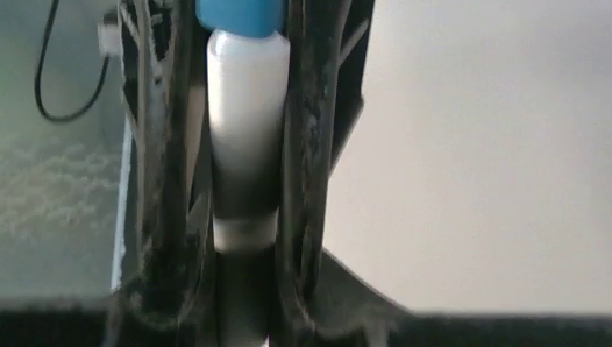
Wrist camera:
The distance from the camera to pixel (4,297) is 49.3 cm.
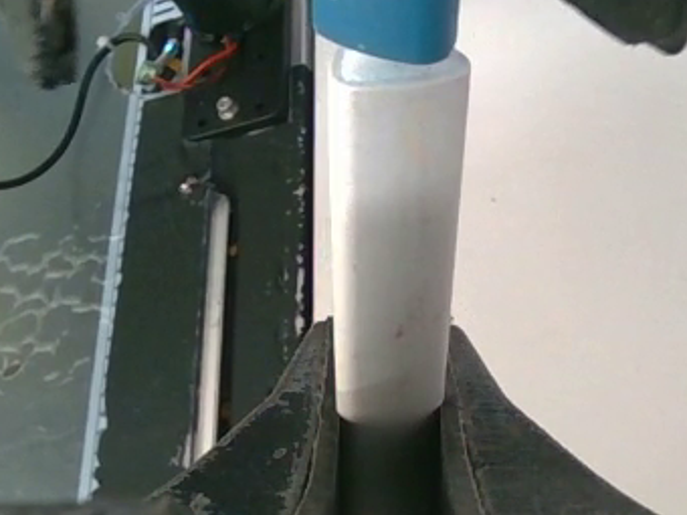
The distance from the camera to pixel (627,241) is 40.7 cm.
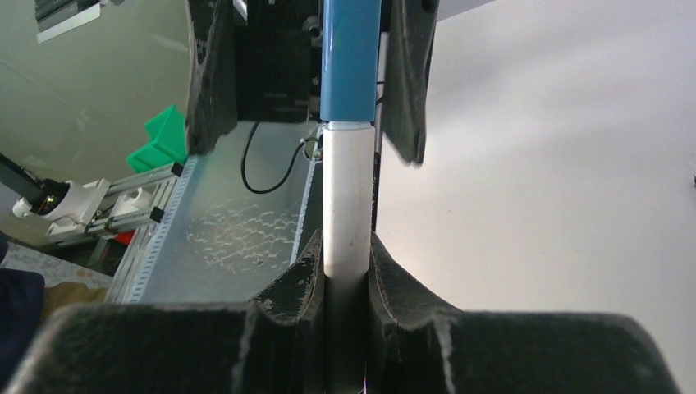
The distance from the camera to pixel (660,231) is 33.4 cm.
